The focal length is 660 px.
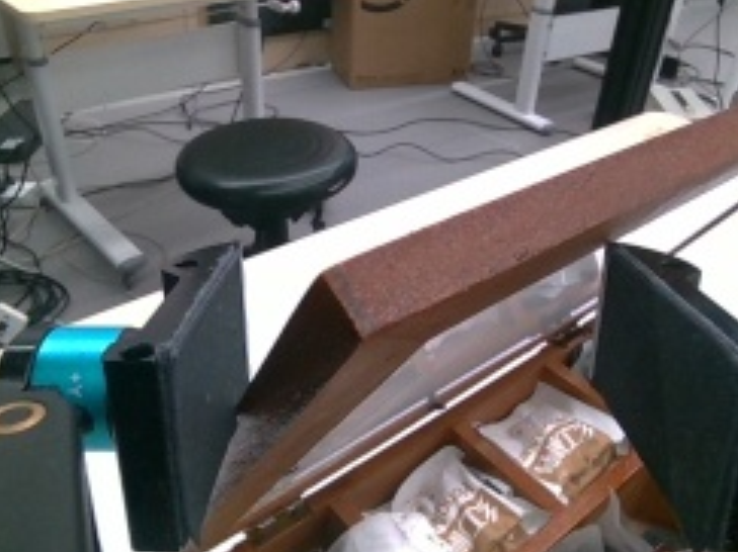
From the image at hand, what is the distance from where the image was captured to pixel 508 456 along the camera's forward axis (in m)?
0.27

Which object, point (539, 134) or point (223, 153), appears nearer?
point (223, 153)

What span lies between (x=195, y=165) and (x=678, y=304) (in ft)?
3.54

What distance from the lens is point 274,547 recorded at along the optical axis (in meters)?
0.23

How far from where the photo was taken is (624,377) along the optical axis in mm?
100

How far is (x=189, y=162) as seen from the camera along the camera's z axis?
110.4 cm

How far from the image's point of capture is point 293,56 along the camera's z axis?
110.84 inches

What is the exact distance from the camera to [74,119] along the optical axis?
2.36m

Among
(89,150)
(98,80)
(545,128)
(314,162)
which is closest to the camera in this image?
(314,162)

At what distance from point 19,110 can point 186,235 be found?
38.21 inches

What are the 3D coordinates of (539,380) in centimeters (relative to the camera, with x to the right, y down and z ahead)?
(7.9, 4.9, 30.7)

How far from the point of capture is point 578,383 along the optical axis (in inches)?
11.86

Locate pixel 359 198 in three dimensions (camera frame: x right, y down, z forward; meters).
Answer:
(-0.027, -0.228, 1.952)

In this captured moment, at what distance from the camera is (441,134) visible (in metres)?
2.36

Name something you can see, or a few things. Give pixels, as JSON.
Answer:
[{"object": "lid", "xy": [569, 225]}]

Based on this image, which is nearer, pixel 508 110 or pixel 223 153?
pixel 223 153

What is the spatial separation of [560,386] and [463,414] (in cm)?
5.2

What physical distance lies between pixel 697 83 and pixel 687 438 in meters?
3.12
